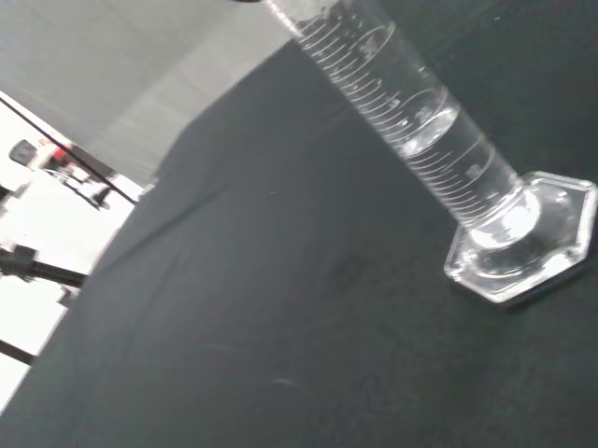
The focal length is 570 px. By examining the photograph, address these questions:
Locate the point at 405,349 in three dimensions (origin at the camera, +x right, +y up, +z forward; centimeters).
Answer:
(4.3, -5.1, 23.4)

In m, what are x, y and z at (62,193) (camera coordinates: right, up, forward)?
(-1.032, 0.135, 2.480)

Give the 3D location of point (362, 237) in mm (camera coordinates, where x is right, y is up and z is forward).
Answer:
(34, -7, 316)

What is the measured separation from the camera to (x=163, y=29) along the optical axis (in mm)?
1790

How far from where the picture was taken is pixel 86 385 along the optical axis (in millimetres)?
477

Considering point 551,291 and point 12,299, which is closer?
point 551,291

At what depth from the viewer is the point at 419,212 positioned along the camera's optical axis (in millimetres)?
292

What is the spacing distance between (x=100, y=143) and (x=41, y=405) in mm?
1861

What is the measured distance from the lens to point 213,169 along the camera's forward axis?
25.01 inches

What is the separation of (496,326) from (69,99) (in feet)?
7.033

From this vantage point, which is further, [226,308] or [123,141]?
[123,141]

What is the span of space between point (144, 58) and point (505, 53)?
1732 mm

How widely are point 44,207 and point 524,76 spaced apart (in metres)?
2.432

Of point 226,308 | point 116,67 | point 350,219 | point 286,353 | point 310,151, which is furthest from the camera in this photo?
point 116,67

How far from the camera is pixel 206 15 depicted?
173.2cm

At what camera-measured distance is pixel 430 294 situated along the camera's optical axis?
246 mm

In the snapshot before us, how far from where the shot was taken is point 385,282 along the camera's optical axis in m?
0.274

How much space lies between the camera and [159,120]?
2085mm

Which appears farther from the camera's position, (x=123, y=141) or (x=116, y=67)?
(x=123, y=141)

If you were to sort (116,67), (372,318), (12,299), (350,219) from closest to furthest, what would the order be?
(372,318) < (350,219) < (116,67) < (12,299)

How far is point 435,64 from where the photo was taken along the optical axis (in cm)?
39.5

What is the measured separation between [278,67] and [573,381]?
2.022 ft

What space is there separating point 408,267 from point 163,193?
1.715ft
